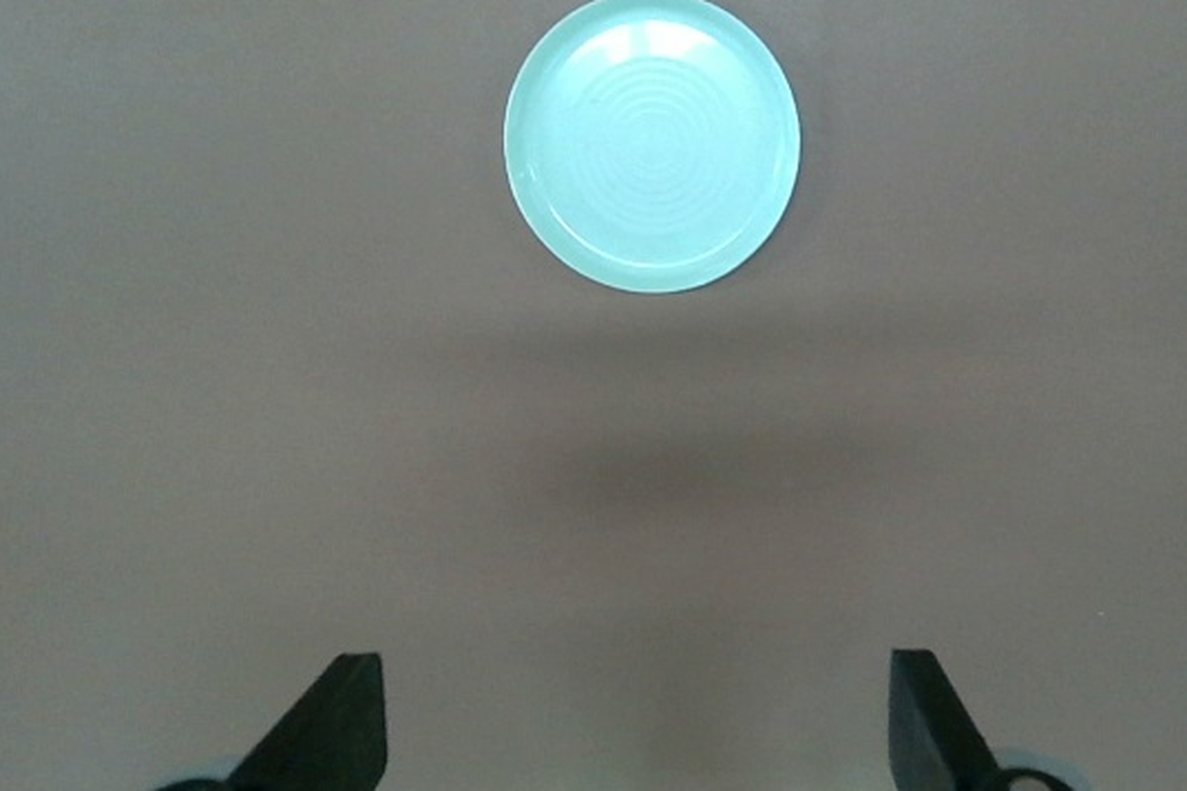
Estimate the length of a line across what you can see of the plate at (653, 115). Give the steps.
Real span: about 18.5 cm
Edge pixels: (505, 141), (799, 141)
Apparent span = 799 - 505 = 294 px
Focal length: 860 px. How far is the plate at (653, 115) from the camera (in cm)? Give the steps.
Distance from the camera = focal length * real span / apparent span = 860 * 18.5 / 294 = 54.1 cm
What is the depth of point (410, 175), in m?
0.560
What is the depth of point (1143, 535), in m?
0.599
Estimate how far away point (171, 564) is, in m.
0.635
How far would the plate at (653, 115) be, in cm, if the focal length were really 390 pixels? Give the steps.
Distance from the camera = focal length * real span / apparent span = 390 * 18.5 / 294 = 24.5 cm
